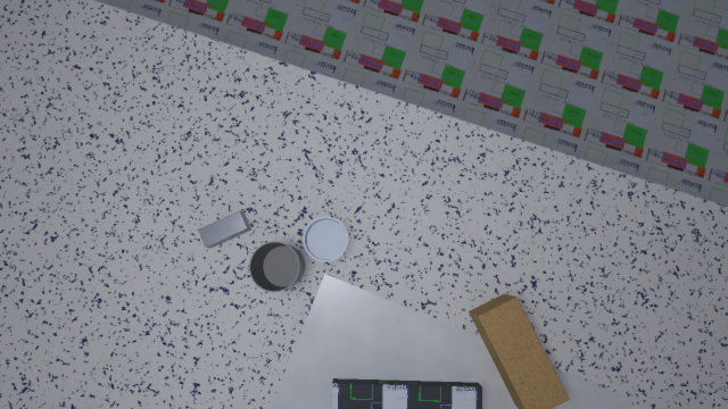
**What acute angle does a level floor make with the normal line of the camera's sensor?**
83°

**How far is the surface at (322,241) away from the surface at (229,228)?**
12.4 cm

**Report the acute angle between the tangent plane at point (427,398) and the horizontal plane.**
0°

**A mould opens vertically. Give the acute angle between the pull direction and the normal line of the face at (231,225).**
0°

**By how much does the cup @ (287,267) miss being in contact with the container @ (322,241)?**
0.8 cm

